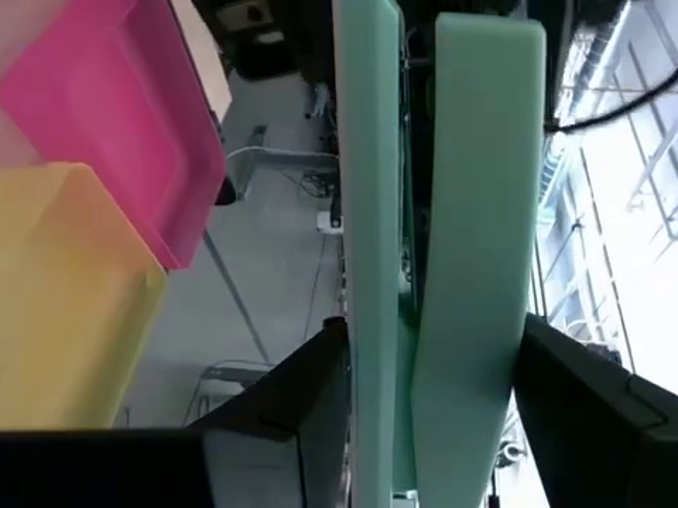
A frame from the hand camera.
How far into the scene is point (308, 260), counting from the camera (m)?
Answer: 5.090 m
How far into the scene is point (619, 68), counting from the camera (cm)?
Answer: 417.9 cm
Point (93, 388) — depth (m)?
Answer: 0.457 m
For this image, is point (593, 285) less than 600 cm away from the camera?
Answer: Yes
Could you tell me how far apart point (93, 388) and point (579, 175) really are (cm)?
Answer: 509.8 cm
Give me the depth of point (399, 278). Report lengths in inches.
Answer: 3.4 in
